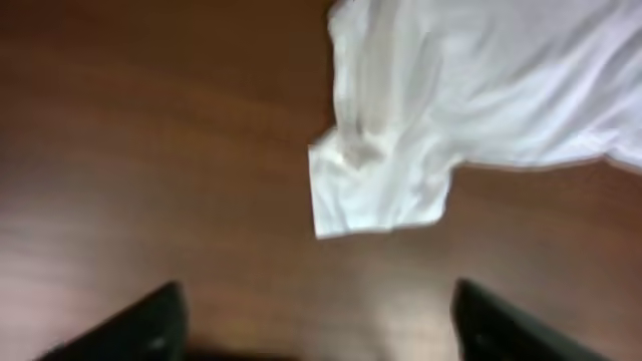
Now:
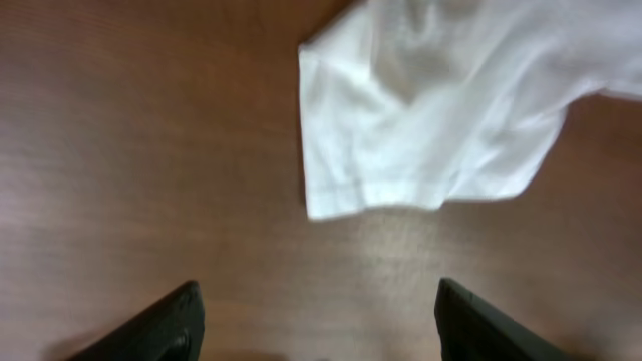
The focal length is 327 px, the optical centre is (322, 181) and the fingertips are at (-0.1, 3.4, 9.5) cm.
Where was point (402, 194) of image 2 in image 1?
[369, 222]
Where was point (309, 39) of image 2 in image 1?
[312, 142]
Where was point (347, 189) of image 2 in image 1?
[337, 220]
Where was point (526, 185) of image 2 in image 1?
[441, 213]
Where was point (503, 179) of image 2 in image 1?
[425, 212]
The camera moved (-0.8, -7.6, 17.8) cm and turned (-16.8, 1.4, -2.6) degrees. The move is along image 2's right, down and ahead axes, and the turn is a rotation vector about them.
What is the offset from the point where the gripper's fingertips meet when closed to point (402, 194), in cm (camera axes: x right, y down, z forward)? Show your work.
Match in image 1: (369, 222)
Lens distortion: small
Without the rotation = (369, 222) rotated by (16.8, -1.4, 2.6) degrees = (361, 127)
Disparity in y = 127 - 194 = -67 px
Pixels from centre = 127 - 181 = -54 px
Depth = (focal length * move down - pixels from centre * move ahead) / disparity = (327 * (-7.6) - (-54) * 17.8) / (-67) = (-2485.2 - (-961.2)) / (-67) = -1524 / (-67) = 22.7 cm
Right of the camera = (x - centre x) * depth / focal length = (402 - 322) * 22.7 / 327 = 5.6 cm
Down from the camera = (y - centre y) * depth / focal length = (194 - 181) * 22.7 / 327 = 0.9 cm
From the fingertips = (right, down, depth) - fingertips = (5.6, 0.9, 22.7) - (-0.1, 3.4, 9.5) = (5.7, -2.5, 13.2) cm
Is that point where the fingertips would close? no
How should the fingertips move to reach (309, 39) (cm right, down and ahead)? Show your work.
Match in image 1: (312, 142)
Lens distortion: small
Without the rotation = (312, 142) rotated by (16.8, -1.4, 2.6) degrees = (307, 37)
Disparity in x = 307 - 309 = -2 px, too small to triangulate
Estimated depth ~ 18.1 cm
Right of the camera = (x - centre x) * depth / focal length = (309 - 322) * 18.1 / 327 = -0.7 cm
Down from the camera = (y - centre y) * depth / focal length = (39 - 181) * 18.1 / 327 = -7.9 cm
From the fingertips = (right, down, depth) - fingertips = (-0.7, -7.9, 18.1) - (-0.1, 3.4, 9.5) = (-0.6, -11.3, 8.6) cm
Is that point where the fingertips would close? no
